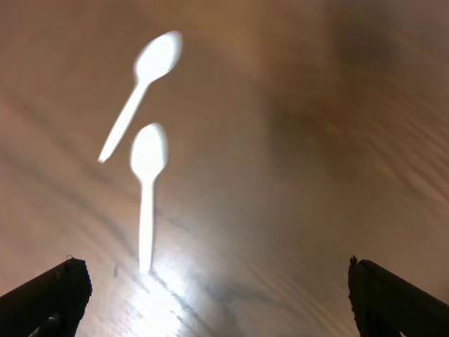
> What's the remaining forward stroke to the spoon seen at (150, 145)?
26.2 cm
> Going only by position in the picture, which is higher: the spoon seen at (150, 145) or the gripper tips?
The spoon seen at (150, 145)
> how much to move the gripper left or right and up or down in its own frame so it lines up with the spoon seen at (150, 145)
Left 7.7 cm, down 6.0 cm
